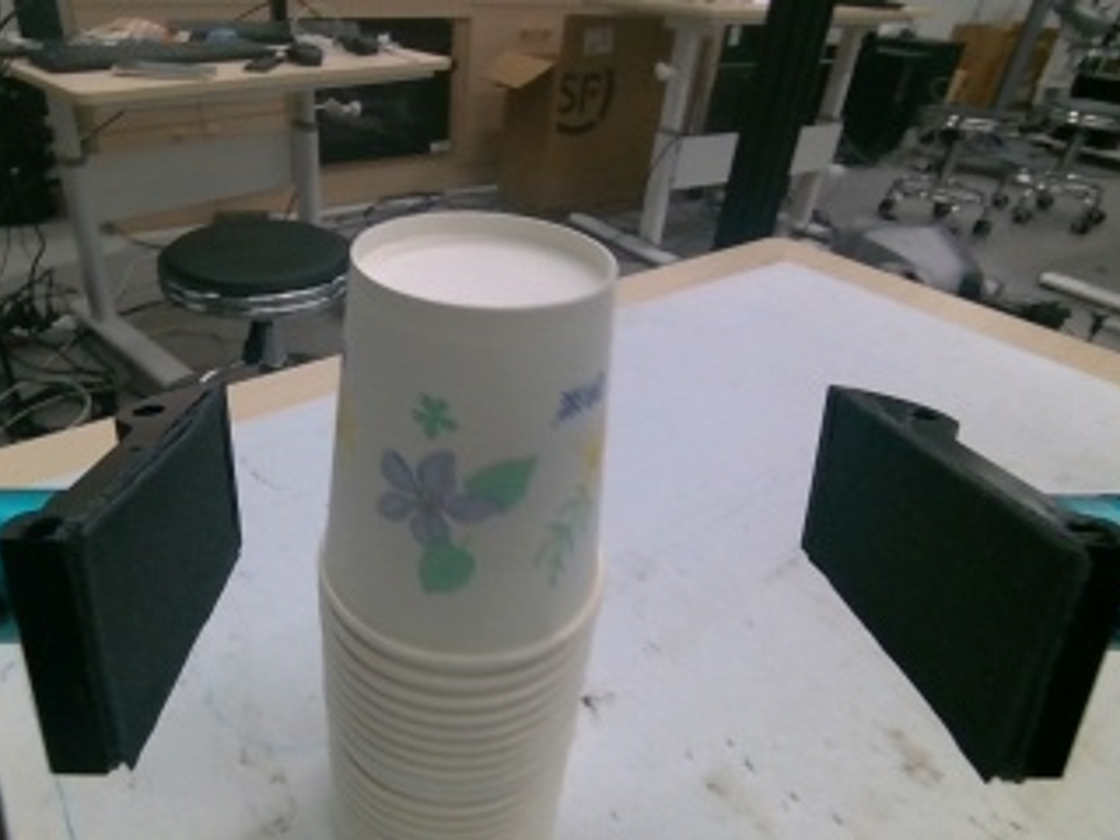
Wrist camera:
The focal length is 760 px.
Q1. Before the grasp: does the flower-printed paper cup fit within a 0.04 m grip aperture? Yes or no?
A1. No.

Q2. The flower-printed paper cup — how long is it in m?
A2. ~0.097 m.

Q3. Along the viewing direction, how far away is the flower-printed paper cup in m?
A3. ~0.149 m.

